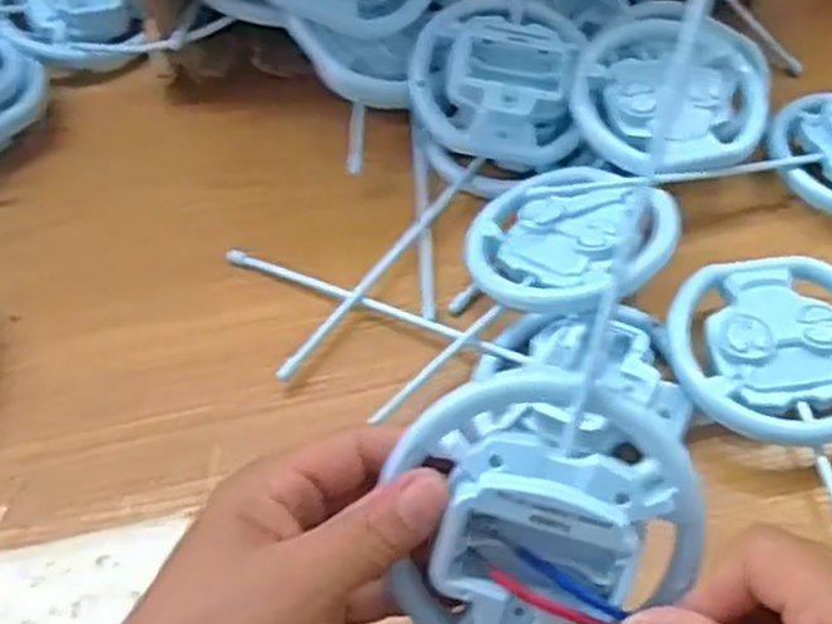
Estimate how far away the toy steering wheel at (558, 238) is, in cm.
47.4
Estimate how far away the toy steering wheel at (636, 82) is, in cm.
51.5
